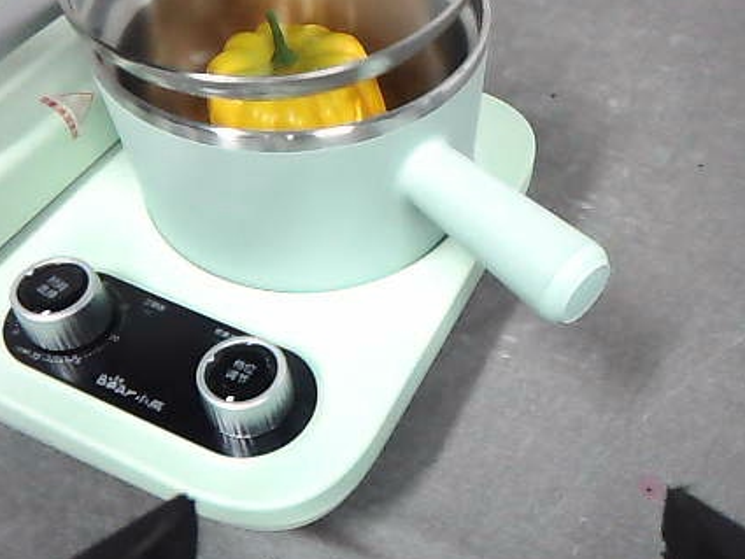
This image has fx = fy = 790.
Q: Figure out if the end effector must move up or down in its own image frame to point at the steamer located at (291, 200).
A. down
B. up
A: B
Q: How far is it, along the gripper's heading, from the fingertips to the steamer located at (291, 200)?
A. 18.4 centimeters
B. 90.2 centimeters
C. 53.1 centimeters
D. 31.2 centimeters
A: A
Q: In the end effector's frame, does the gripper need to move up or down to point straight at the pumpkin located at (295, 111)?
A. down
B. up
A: B
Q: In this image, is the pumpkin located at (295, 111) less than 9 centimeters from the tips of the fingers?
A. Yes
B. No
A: B
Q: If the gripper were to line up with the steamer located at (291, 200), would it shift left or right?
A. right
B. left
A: B
